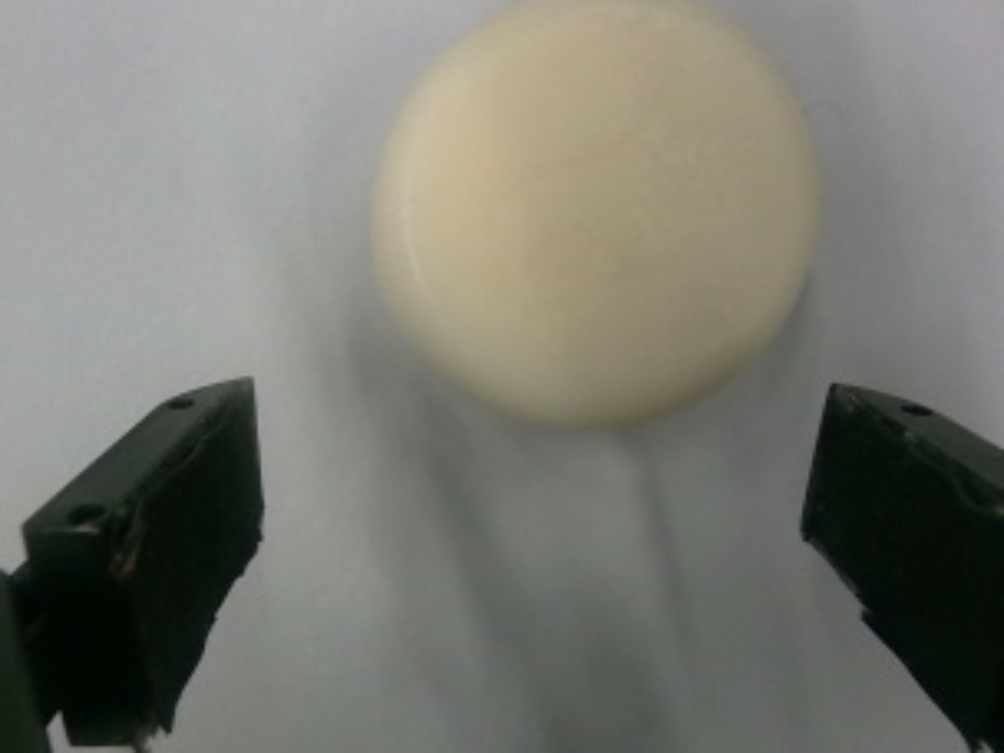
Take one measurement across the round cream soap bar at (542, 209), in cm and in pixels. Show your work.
Physical size ≈ 6.2 cm
Endpoints: (378, 209), (814, 209)
Apparent size = 814 - 378 = 436 px
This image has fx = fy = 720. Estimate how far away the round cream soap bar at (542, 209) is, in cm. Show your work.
Distance = focal length * physical size / apparent size = 720 * 6.2 / 436 = 10.2 cm
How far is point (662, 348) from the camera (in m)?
0.102
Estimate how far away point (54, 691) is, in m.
0.062
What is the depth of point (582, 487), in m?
0.143
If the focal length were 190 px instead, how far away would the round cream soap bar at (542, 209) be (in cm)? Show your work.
Distance = focal length * physical size / apparent size = 190 * 6.2 / 436 = 2.7 cm
